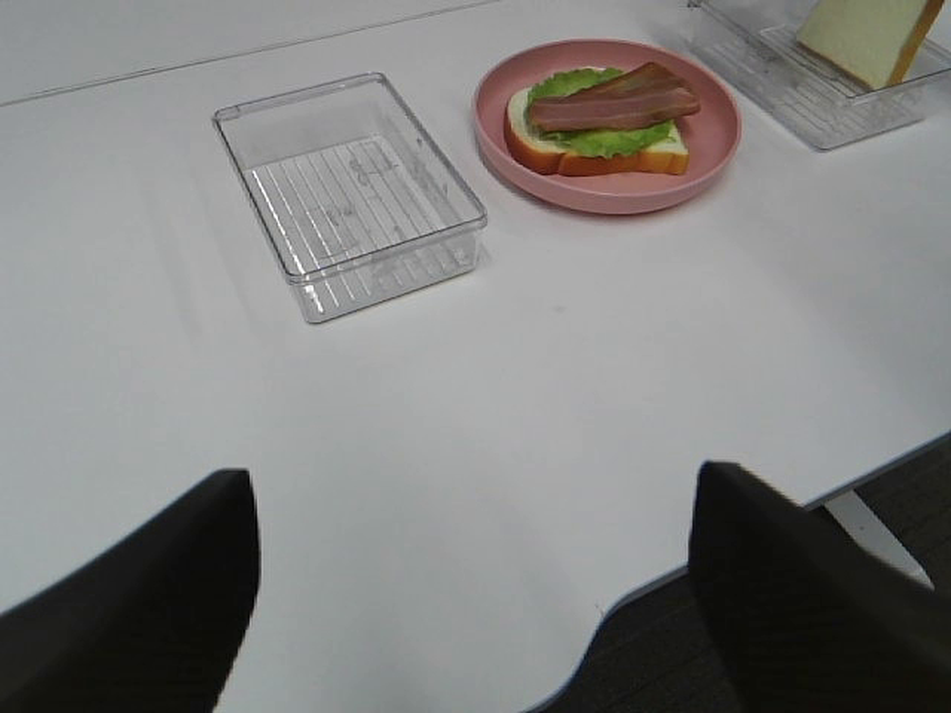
To be in the horizontal centre of the wrist-camera image, the pinched strip at (648, 95) would need to be nudged to the left.
From the plate at (711, 132), the spot where the sandwich at (589, 119) is lies, in the camera's frame, 0.101m left, 0.003m up and 0.029m back.
